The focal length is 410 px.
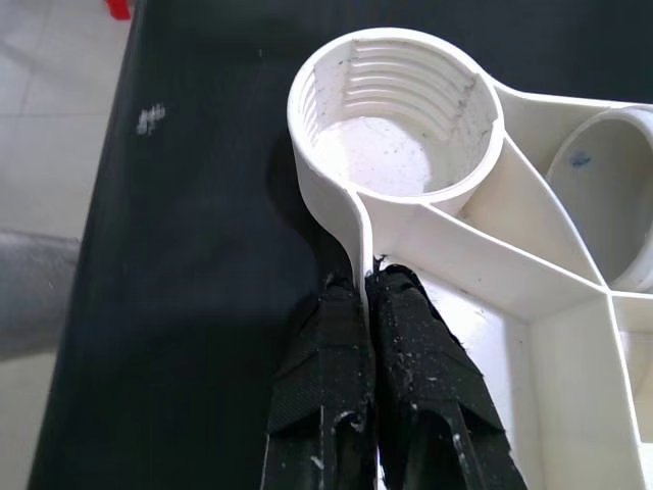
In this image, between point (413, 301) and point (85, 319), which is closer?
point (413, 301)

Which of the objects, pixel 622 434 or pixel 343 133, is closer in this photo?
pixel 622 434

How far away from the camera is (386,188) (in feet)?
0.499

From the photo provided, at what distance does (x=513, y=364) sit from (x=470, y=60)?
0.107 metres

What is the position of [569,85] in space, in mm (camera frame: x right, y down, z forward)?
(88, -56, 148)

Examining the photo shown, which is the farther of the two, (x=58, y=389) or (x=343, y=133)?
(x=343, y=133)

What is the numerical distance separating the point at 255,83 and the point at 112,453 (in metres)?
0.129

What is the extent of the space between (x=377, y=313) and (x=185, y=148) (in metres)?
0.106

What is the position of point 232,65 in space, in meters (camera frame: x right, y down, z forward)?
(-0.037, -0.068, 0.160)

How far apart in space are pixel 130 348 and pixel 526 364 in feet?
0.414

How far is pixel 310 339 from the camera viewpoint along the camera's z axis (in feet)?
0.221

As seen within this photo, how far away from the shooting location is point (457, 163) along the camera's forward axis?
0.484 feet

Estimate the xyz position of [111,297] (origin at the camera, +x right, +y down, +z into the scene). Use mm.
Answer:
(-66, 17, 127)

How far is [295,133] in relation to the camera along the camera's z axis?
14.6 cm

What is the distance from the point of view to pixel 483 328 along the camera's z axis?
0.140 m

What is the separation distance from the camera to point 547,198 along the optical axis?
13.7 centimetres

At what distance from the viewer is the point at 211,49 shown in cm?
16.4

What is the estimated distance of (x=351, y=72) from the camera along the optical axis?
15.2 cm

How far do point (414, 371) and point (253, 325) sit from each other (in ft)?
0.243

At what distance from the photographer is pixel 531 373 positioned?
0.136 metres

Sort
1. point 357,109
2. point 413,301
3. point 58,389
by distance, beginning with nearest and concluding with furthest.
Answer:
point 413,301 → point 58,389 → point 357,109

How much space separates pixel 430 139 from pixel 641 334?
0.303 ft

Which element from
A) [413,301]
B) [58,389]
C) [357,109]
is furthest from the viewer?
[357,109]
